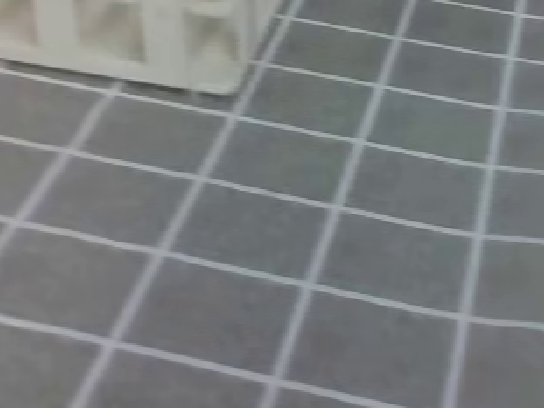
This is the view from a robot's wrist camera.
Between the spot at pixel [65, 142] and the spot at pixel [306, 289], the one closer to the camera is the spot at pixel [306, 289].
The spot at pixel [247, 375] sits 29.6 cm from the camera.
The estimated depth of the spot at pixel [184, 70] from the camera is 39.2 cm.
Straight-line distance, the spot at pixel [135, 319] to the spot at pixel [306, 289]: 5.1 cm.
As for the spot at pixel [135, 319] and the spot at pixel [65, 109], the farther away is the spot at pixel [65, 109].
